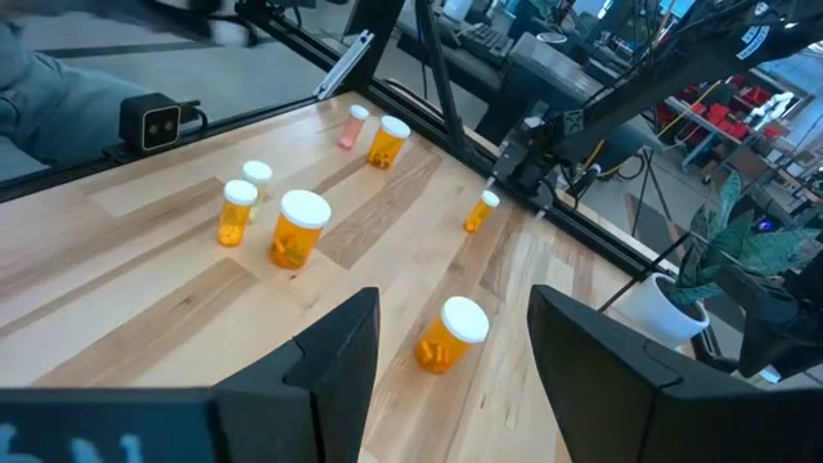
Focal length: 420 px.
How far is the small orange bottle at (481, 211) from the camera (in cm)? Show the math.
Physical span ≈ 6.4 cm
Opposite edges: (469, 231), (493, 195)
Span in pixels = √((493 − 469)² + (231 − 195)²) = 43 px
Depth = focal length × physical span / span in pixels = 420 × 6.4 / 43 = 62.5 cm
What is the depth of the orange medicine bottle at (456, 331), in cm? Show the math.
Physical span ≈ 7.6 cm
Opposite edges: (429, 371), (476, 304)
Span in pixels = √((476 − 429)² + (371 − 304)²) = 82 px
Depth = focal length × physical span / span in pixels = 420 × 7.6 / 82 = 38.9 cm
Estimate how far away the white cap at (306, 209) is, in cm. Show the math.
Physical span ≈ 4.5 cm
Opposite edges: (283, 198), (328, 220)
Span in pixels = √((328 − 283)² + (220 − 198)²) = 50 px
Depth = focal length × physical span / span in pixels = 420 × 4.5 / 50 = 37.8 cm
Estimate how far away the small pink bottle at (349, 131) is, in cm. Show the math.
Physical span ≈ 6.4 cm
Opposite edges: (342, 147), (361, 107)
Span in pixels = √((361 − 342)² + (147 − 107)²) = 44 px
Depth = focal length × physical span / span in pixels = 420 × 6.4 / 44 = 61.1 cm
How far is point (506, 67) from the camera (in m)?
1.152
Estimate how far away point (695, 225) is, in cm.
55.4
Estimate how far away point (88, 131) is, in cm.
60.7
